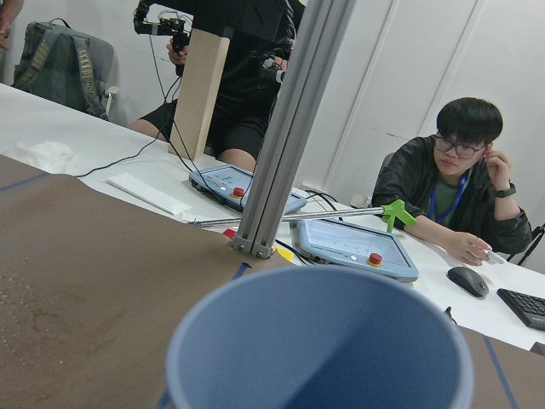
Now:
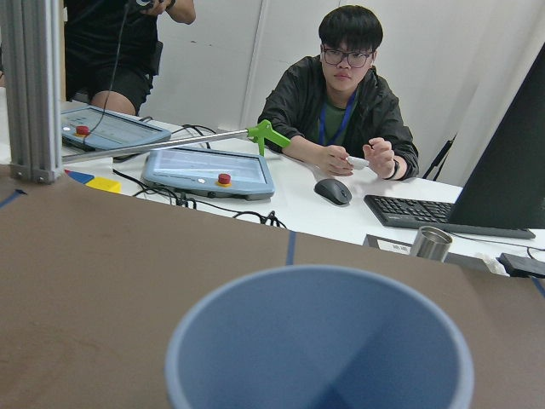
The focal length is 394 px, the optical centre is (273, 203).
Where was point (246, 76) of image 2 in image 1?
[338, 139]
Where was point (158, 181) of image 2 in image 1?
[316, 253]
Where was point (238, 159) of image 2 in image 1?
[374, 236]
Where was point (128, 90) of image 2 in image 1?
[252, 149]
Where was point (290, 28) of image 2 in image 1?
[388, 100]
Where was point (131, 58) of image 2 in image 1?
[256, 119]
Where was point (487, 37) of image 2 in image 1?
out of view
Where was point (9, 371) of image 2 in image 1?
out of view
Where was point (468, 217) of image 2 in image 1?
out of view
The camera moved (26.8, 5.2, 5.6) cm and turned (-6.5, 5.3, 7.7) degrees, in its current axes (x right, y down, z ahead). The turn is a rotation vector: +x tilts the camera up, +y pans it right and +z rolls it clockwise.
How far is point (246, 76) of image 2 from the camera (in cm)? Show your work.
Match in image 1: (338, 139)
Lens distortion: small
With the camera's turn undone = (338, 139) rotated by (6.5, -5.3, -7.7) degrees = (290, 87)
Parallax in x = 290 - 246 = 44 px
Pixels from centre = 290 - 273 = 17 px
Depth = (focal length * move right - pixels from centre * move ahead) / parallax = (394 * 26.8 - 17 * 5.6) / 44 = (10559.2 - 95.2) / 44 = 10464 / 44 = 237.8 cm
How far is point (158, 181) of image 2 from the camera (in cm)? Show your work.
Match in image 1: (316, 253)
Lens distortion: small
With the camera's turn undone = (316, 253) rotated by (6.5, -5.3, -7.7) degrees = (283, 204)
Parallax in x = 283 - 158 = 125 px
Pixels from centre = 283 - 273 = 10 px
Depth = (focal length * move right - pixels from centre * move ahead) / parallax = (394 * 26.8 - 10 * 5.6) / 125 = (10559.2 - 56) / 125 = 10503.2 / 125 = 84.0 cm
